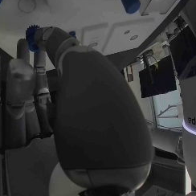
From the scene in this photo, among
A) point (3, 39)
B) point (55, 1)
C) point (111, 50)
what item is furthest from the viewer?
point (111, 50)

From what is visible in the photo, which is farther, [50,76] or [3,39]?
[50,76]

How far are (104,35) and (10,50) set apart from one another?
0.644ft

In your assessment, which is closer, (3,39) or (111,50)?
(3,39)

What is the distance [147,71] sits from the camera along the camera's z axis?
1.50m

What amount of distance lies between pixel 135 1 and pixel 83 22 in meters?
0.10

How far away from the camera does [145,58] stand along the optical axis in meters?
1.44

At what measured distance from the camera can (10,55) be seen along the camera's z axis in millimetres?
164

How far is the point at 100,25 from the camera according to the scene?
185mm

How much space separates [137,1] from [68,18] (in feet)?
0.34

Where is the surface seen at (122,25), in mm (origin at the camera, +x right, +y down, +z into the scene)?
(56, -112, 203)

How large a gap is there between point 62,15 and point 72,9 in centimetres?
1.9

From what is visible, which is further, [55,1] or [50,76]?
[50,76]

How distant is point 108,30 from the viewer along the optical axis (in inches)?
8.23

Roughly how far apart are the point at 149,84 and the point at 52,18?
1581mm

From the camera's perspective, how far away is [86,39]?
20.4 cm

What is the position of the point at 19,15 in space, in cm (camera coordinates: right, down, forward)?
(-9.7, -8.5, 9.3)

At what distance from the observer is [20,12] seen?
0.09 meters

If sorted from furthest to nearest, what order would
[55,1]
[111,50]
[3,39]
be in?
[111,50], [3,39], [55,1]

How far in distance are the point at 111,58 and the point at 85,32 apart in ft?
0.80

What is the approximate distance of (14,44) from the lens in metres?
0.14

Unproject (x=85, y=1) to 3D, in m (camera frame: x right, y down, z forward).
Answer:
(-0.009, -0.095, 0.112)

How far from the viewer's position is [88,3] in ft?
0.39
